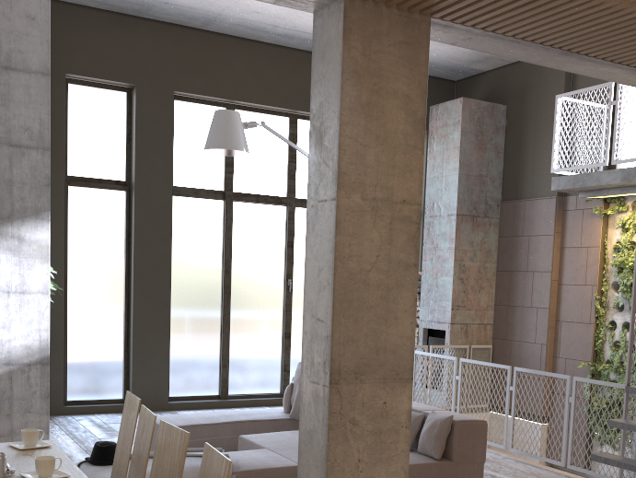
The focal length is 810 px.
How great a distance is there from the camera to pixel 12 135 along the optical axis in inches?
328

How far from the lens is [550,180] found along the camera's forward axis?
11213 millimetres

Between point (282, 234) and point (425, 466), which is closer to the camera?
point (425, 466)

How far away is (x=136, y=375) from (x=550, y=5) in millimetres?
8074

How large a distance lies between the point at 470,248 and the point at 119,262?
4.95 metres

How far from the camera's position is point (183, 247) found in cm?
1137

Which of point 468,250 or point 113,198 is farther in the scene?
point 468,250

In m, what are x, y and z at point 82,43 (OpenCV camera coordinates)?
(-2.91, -2.37, 10.67)

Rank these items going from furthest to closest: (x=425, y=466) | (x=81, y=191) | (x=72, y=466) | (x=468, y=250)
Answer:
(x=468, y=250) → (x=81, y=191) → (x=425, y=466) → (x=72, y=466)

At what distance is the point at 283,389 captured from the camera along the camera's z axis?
39.1ft

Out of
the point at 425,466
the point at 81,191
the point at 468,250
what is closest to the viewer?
the point at 425,466

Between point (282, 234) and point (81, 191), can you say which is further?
point (282, 234)

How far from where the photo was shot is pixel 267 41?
11.8 metres

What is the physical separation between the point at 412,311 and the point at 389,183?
0.69m

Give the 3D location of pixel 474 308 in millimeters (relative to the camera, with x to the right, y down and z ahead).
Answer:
(2314, 1024, 11842)

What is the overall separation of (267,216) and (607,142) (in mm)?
4878

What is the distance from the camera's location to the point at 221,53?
11.5 meters

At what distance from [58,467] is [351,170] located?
6.72 ft

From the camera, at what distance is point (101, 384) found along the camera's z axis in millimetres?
10771

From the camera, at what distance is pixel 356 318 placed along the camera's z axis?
4205mm

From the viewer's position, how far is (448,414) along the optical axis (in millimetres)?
6464

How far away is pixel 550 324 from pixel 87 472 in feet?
23.9

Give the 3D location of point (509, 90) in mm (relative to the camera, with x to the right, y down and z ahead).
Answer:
(2804, -2138, 12155)
